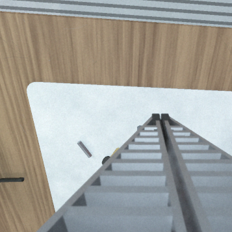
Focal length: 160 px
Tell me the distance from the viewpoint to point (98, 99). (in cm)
That's 22.0 cm.
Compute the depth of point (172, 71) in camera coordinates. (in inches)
Point (172, 71) sits about 7.4 in away.
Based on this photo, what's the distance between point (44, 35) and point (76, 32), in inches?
About 1.5 in apart.
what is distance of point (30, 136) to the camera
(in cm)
It's about 26.6 cm away.
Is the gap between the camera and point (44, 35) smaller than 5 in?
No.
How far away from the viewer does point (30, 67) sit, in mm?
Maybe 220 mm.
